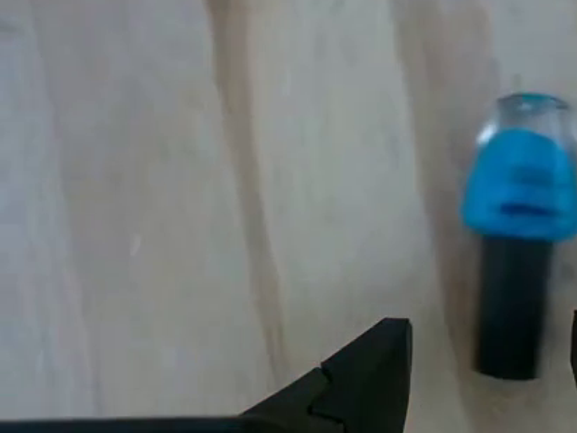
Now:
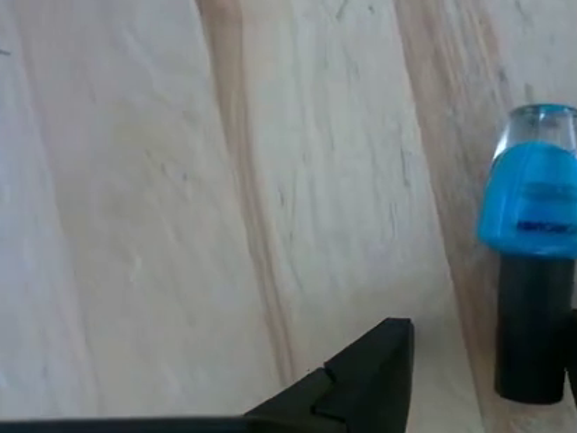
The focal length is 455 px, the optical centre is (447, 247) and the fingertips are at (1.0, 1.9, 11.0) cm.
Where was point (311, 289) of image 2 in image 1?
[302, 273]
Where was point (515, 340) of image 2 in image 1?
[495, 318]
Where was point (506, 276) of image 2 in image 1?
[488, 257]
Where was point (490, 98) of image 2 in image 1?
[480, 88]
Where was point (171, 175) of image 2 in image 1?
[172, 157]
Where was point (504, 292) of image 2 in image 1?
[486, 272]
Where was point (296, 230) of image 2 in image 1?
[289, 213]
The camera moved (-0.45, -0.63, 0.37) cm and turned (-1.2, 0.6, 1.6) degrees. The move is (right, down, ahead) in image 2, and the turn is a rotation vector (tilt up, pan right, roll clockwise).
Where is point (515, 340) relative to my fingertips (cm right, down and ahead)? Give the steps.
Same point in image 1: (495, 318)
Lens distortion: small
With the camera's turn undone = (495, 318) rotated by (1.2, -0.6, -1.6) degrees = (492, 307)
Parallax in y = 307 − 340 = -33 px
Pixels from centre = 307 − 247 = 60 px
Depth = (focal length × move down − pixels from centre × move ahead) / parallax = (455 × (-0.63) − 60 × 0.37) / (-33) = (-286.65 − 22.2) / (-33) = -308.85 / (-33) = 9.4 cm
Right of the camera = (x − centre x) × depth / focal length = (515 − 447) × 9.4 / 455 = 1.4 cm
Down from the camera = (y − centre y) × depth / focal length = (340 − 247) × 9.4 / 455 = 1.9 cm
Offset = (right, down, depth) − fingertips = (1.4, 1.9, 9.4) − (1.0, 1.9, 11.0) = (0.4, 0.0, -1.6) cm
If I closed now, would that point be between the fingertips? yes
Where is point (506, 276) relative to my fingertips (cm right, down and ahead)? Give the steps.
Same point in image 1: (488, 257)
Lens distortion: small
With the camera's turn undone = (488, 257) rotated by (1.2, -0.6, -1.6) degrees = (483, 246)
Parallax in y = 246 − 276 = -30 px
Pixels from centre = 246 − 247 = -1 px
Depth = (focal length × move down − pixels from centre × move ahead) / parallax = (455 × (-0.63) − (-1) × 0.37) / (-30) = (-286.65 − (-0.37)) / (-30) = -286.28 / (-30) = 9.5 cm
Right of the camera = (x − centre x) × depth / focal length = (506 − 447) × 9.5 / 455 = 1.2 cm
Down from the camera = (y − centre y) × depth / focal length = (276 − 247) × 9.5 / 455 = 0.6 cm
Offset = (right, down, depth) − fingertips = (1.2, 0.6, 9.5) − (1.0, 1.9, 11.0) = (0.2, -1.3, -1.5) cm
If I closed now, would that point be between the fingertips? maybe
